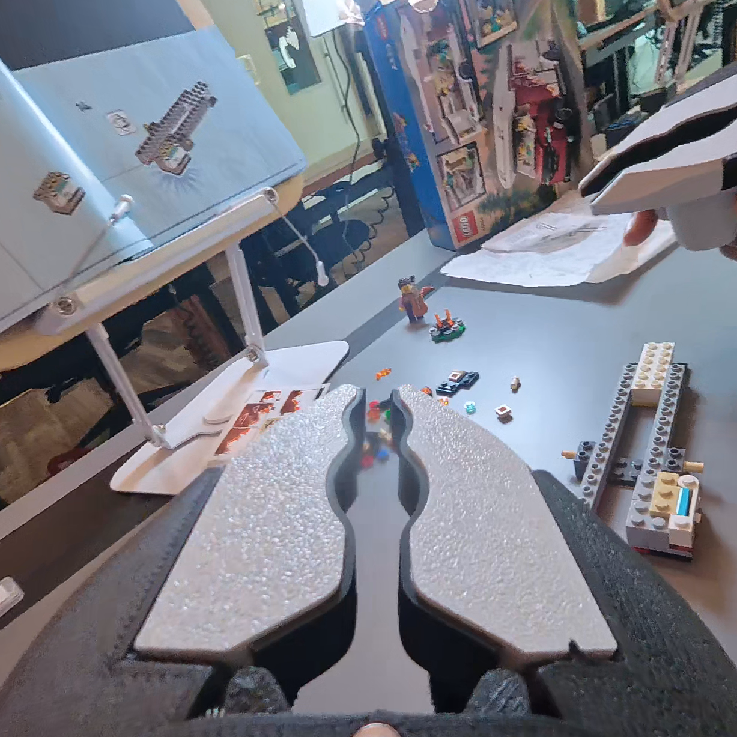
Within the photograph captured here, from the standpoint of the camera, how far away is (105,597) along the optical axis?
68mm

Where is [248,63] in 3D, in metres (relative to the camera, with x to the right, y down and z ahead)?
(-1.035, -2.619, 4.627)

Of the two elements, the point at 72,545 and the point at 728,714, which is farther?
the point at 72,545

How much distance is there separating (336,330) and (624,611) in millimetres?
509

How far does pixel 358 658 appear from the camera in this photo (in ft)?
0.673

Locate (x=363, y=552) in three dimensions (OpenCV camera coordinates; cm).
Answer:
(-0.3, 10.4, 25.9)

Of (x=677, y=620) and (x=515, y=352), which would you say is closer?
(x=677, y=620)

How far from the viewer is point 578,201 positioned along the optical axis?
0.606m

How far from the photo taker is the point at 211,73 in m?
0.433

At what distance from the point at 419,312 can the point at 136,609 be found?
1.434ft

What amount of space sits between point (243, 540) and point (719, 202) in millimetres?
272

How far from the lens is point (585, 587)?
0.224 feet

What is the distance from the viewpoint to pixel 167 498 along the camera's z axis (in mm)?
383

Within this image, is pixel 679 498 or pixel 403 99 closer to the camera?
pixel 679 498

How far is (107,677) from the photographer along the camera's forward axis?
2.24 inches

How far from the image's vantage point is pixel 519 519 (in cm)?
8.1

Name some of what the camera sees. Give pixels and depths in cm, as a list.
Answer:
- Lego box (477,98): 59.4 cm
- minifigure (412,298): 48.8 cm
- small campfire build (447,327): 44.7 cm

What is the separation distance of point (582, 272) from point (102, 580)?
44.8cm
